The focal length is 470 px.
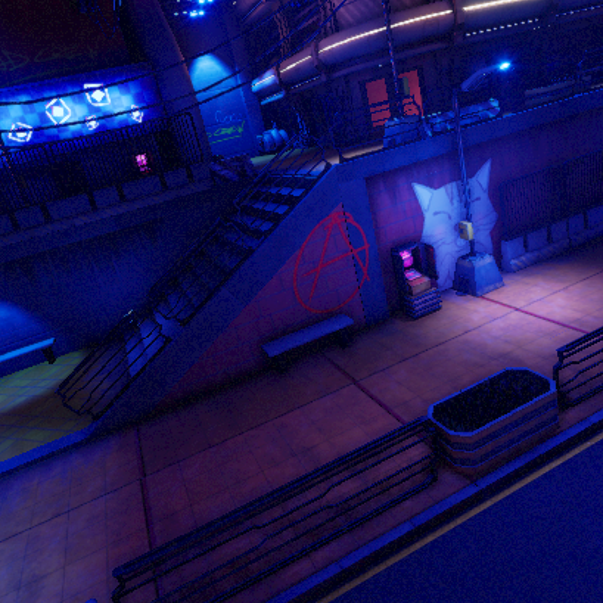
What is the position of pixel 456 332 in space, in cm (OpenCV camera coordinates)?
(395, 75, 1233)

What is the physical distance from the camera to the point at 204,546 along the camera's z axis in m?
7.80

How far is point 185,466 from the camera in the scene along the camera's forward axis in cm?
973

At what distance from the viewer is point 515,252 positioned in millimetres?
14891

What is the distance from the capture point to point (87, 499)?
9.46 meters

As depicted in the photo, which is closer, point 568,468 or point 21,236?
point 568,468

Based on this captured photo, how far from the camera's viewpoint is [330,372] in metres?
11.9

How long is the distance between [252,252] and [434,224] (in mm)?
5722

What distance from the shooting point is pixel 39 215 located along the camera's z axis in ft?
50.1

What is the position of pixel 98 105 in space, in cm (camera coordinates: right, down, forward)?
(-921, -890, 2046)

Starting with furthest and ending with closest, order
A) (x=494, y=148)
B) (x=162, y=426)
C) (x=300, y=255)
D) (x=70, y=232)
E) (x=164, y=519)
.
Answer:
(x=70, y=232), (x=494, y=148), (x=300, y=255), (x=162, y=426), (x=164, y=519)

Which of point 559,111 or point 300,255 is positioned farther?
point 559,111

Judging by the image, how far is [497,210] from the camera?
14.9m

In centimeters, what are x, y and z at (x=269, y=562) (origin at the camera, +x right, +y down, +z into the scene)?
(-50, 385, 728)

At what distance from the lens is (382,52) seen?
18.8 m

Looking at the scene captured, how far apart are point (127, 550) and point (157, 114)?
19.2m

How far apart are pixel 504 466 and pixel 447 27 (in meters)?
17.1

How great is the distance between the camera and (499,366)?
10567 mm

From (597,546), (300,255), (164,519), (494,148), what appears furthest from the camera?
(494,148)

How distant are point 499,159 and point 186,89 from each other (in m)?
14.3

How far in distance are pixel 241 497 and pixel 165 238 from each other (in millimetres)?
10989

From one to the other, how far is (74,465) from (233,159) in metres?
12.2

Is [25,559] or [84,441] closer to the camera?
[25,559]
